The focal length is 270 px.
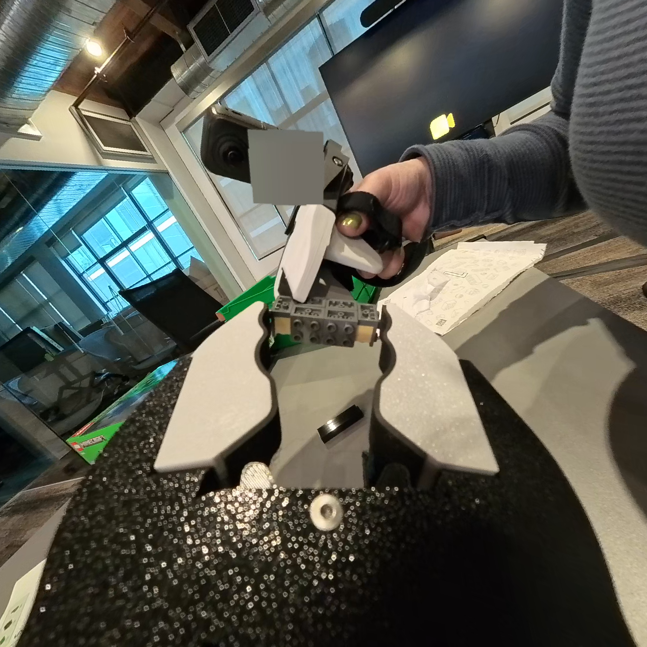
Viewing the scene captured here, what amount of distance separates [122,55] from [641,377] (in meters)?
4.552

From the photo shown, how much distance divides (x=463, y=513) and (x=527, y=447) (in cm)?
2.8

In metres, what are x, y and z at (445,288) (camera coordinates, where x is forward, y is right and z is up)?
(0.401, 0.180, 0.051)

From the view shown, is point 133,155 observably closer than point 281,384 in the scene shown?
No

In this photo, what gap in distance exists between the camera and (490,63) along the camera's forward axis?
2.000m

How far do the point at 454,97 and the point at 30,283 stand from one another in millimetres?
6882

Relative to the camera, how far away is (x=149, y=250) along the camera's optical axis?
472.4 cm

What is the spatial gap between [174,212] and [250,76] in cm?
202.7

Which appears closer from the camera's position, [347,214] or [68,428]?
[347,214]

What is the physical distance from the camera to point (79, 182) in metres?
3.549

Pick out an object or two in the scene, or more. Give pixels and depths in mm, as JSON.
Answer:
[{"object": "green box", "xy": [101, 430], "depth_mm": 421}, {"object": "torn paper bag", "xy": [465, 280], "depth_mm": 394}, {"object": "grey Lego assembly", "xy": [324, 324], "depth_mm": 128}, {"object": "grey table", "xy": [525, 350], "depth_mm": 256}]

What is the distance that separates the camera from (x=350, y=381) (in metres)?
0.349

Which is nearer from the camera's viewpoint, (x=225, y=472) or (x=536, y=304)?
(x=225, y=472)

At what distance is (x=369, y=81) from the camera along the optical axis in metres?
2.171

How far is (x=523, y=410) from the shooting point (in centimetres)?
20.7

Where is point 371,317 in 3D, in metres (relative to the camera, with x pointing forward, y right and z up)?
(0.129, 0.023, 0.003)

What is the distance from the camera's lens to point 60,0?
168.1 cm

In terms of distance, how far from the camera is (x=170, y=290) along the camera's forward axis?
1392 millimetres
